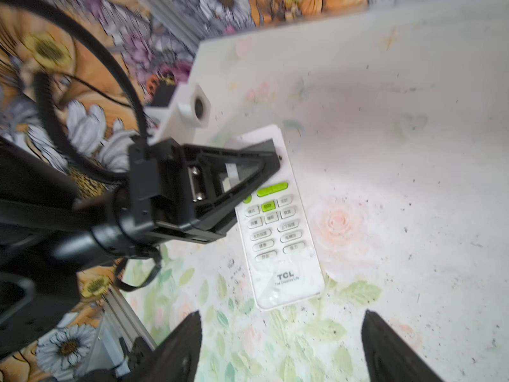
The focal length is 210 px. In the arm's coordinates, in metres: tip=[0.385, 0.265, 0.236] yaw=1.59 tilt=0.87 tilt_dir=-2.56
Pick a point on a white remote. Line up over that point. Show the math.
White remote: pixel (286, 276)
Going straight down, the gripper lands at: (370, 278)
Gap right in the picture ≈ -0.029 m
Gap up in the picture ≈ 0.014 m
Picture right, in the arm's axes = (cos(yaw), sin(yaw)) = (cos(1.59), sin(1.59)) = (-0.019, 1.000)
Picture up, in the arm's axes = (-sin(yaw), cos(yaw)) = (-1.000, -0.019)
Move = gap right · picture right + gap up · picture up = -0.029 · (-0.019, 1.000) + 0.014 · (-1.000, -0.019) = (-0.013, -0.029) m
Target = tip + move = (0.385, 0.265) + (-0.013, -0.029) = (0.372, 0.236) m
Distance to move = √((-0.013)² + (-0.029)²) = 0.032 m
Lined up before the move (within 0.02 m)? 0.032 ≥ 0.02, so no
